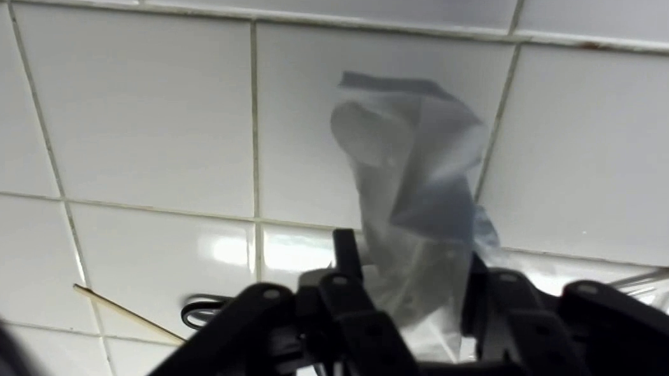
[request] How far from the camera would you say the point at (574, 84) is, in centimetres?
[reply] About 20.2 cm
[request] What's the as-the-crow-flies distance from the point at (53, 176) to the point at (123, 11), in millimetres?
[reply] About 106 mm
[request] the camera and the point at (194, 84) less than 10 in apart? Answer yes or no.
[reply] Yes
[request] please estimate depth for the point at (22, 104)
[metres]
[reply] About 0.230 m
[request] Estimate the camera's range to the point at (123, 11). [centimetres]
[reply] About 20.2 cm
